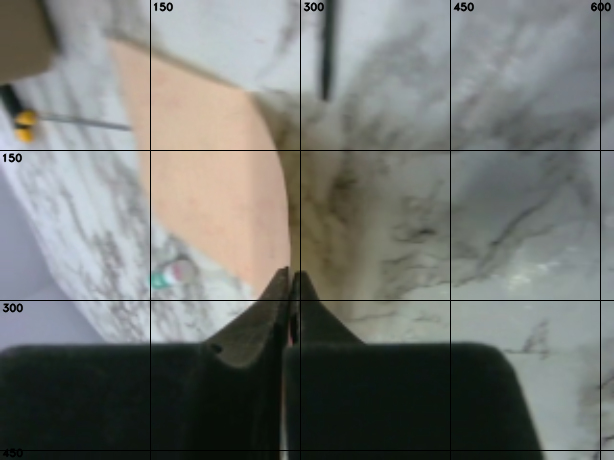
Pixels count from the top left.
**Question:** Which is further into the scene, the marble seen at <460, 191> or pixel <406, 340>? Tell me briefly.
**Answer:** pixel <406, 340>

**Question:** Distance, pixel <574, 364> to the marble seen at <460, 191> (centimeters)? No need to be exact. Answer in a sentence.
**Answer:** They're about 8 cm apart.

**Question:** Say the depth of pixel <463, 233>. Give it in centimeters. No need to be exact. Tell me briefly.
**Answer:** 14 cm, roughly.

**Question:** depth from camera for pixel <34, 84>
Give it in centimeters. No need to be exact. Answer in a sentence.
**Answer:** I'd say 35 cm.

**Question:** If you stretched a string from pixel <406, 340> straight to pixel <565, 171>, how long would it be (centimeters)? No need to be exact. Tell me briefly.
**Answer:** Looks like 11 cm.

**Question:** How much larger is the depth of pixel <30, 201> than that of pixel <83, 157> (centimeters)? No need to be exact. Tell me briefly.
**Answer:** Around 26 cm deeper.

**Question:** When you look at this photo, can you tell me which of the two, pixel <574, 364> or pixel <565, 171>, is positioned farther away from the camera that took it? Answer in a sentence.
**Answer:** I think pixel <574, 364>.

